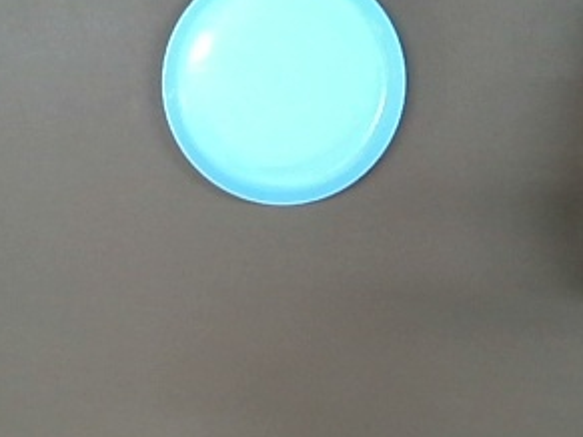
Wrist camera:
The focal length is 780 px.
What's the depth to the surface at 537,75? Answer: 61.4 centimeters
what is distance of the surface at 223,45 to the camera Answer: 59.5 centimeters
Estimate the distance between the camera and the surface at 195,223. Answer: 62.6 centimeters
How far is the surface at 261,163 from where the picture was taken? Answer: 61.3 centimeters
